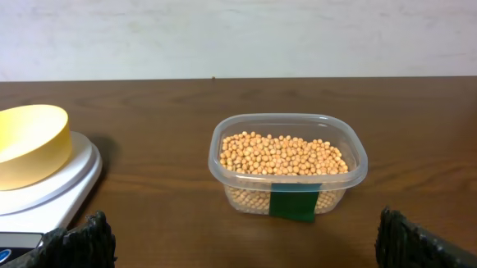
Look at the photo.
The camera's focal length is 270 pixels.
Identify the direction, left or right, in which the scale at (x=35, y=208) must move to be horizontally centred in the picture.
1) right
2) left
1)
Is the robot hand farther left than the bowl at (x=25, y=131)?
1) No
2) Yes
1)
In the direction the gripper is pointing, would moving 5in take the fingertips beyond the bowl at (x=25, y=131)?
1) Yes
2) No
2)
quick one: in the image, would the scale at (x=35, y=208) go down or up to get to the bowl at (x=25, y=131)?
1) up
2) down
1)
